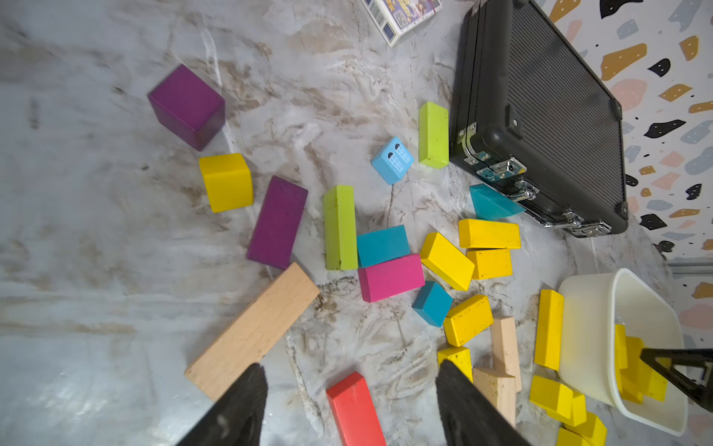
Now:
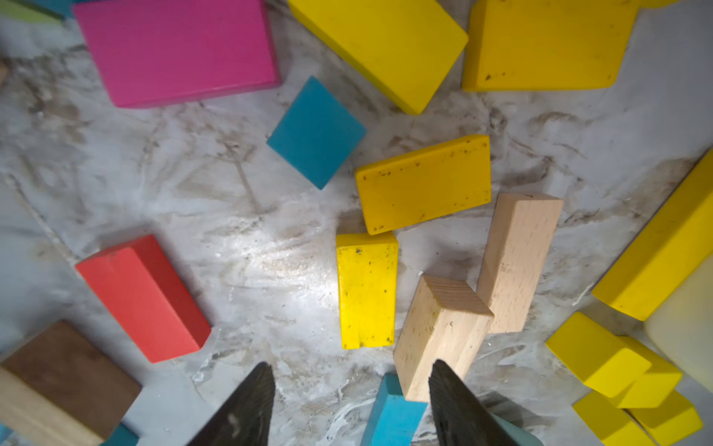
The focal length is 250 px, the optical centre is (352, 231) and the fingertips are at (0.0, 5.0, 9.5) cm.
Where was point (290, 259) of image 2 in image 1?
[418, 372]
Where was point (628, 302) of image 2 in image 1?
[549, 361]
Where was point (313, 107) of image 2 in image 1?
[434, 292]
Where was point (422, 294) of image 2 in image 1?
[479, 378]
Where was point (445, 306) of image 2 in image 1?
[498, 376]
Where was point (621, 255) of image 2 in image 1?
[536, 339]
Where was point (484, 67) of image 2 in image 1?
[480, 272]
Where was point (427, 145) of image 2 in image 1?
[463, 300]
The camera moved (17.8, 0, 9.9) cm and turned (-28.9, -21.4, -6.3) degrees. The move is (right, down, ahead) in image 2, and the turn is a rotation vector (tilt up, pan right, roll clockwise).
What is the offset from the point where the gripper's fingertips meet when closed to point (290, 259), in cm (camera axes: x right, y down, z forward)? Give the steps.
Same point in image 1: (418, 372)
Lens distortion: small
With the camera's turn undone = (418, 372) rotated by (28.9, 21.4, 6.3) degrees = (505, 254)
Shift in x = 505 − 290 = 215 px
Pixels from centre = 505 − 352 = 153 px
Depth = (focal length × move right − pixels from centre × move ahead) / shift = (250 × 17.8 − 153 × 9.9) / 215 = (4450 − 1514.7) / 215 = 2935.3 / 215 = 13.7 cm
Right of the camera = (x − centre x) × depth / focal length = (290 − 352) × 13.7 / 250 = -3.4 cm
Down from the camera = (y − centre y) × depth / focal length = (259 − 231) × 13.7 / 250 = 1.5 cm
From the fingertips = (right, down, depth) − fingertips = (-3.4, 1.5, 13.7) − (0.0, 5.0, 9.5) = (-3.4, -3.5, 4.2) cm
Between the fingers? no
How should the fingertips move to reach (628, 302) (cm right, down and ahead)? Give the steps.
Same point in image 1: (549, 361)
Lens distortion: small, but non-square pixels can throw off triangulation
Depth ≈ 14.4 cm
Right of the camera ≈ 16.0 cm
Down from the camera ≈ 3.8 cm
From the fingertips = (right, down, depth) − fingertips = (16.0, 3.8, 14.4) − (0.0, 5.0, 9.5) = (16.0, -1.2, 4.9) cm
Between the fingers? no
